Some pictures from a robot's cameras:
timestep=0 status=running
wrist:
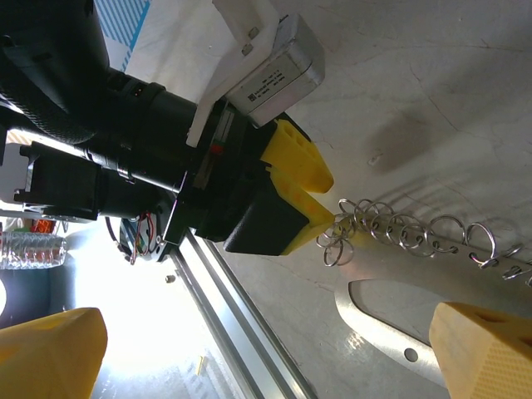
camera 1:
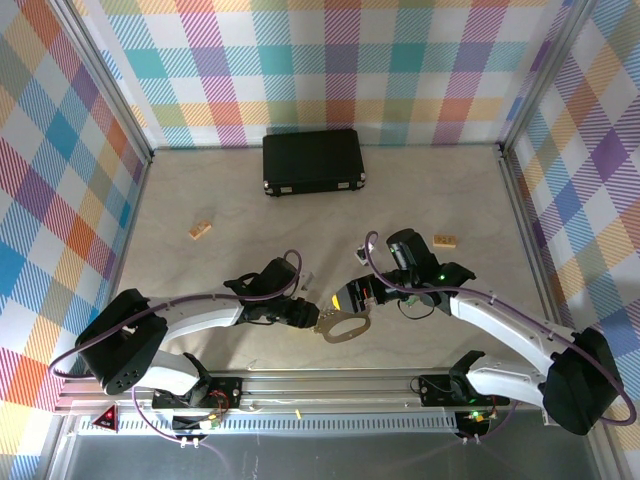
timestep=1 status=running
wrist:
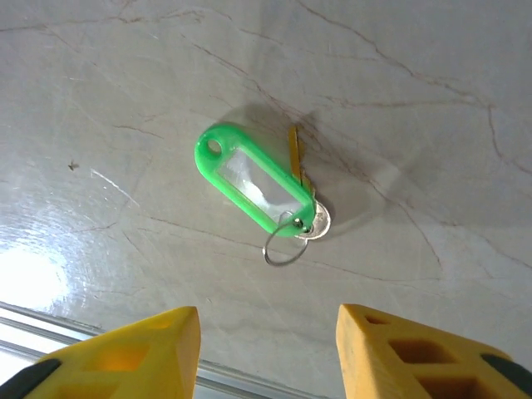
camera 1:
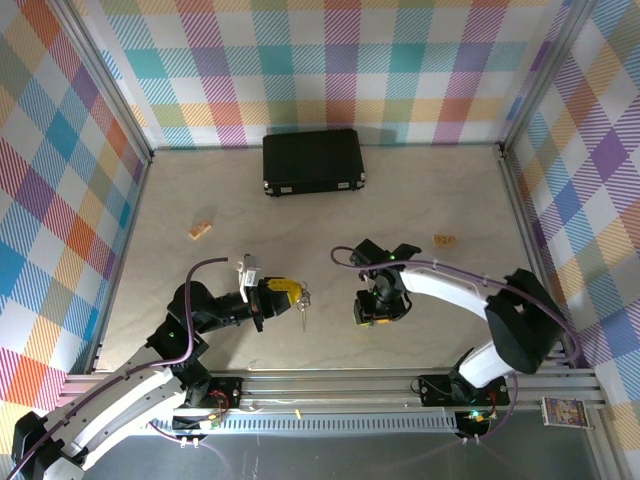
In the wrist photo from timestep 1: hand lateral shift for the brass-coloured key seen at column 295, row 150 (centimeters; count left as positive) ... -0.9
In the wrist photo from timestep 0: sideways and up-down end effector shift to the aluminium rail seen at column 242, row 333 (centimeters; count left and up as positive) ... [2.1, -17.2]
